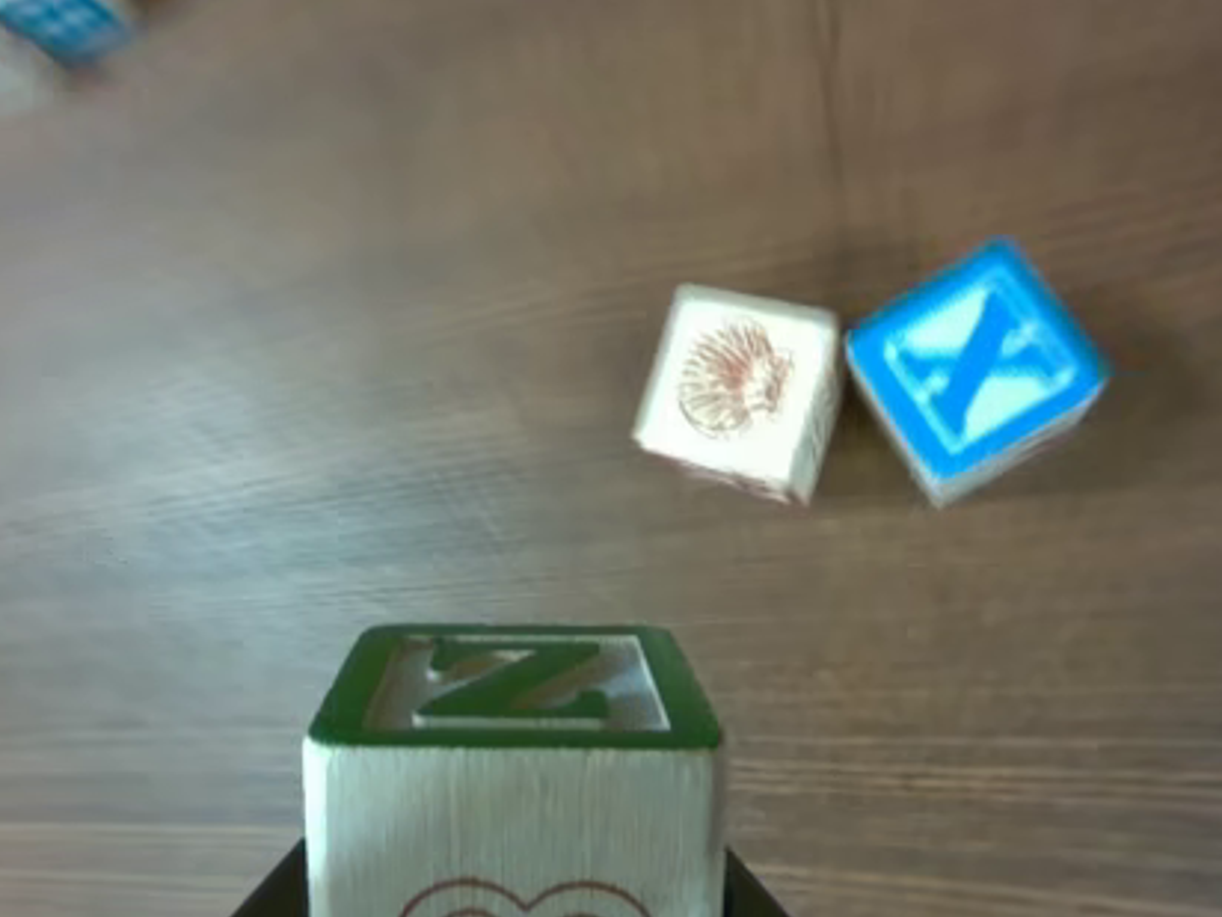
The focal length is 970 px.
Q1. Which side of the red-brown shell drawing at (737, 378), left or right in the camera view, faces away from the blue cube at (974, 363)?
A1. left

Q2. Looking through the back of a transparency of this image, is the red-brown shell drawing on the left or right of the blue cube at (974, 363)?
A2. right

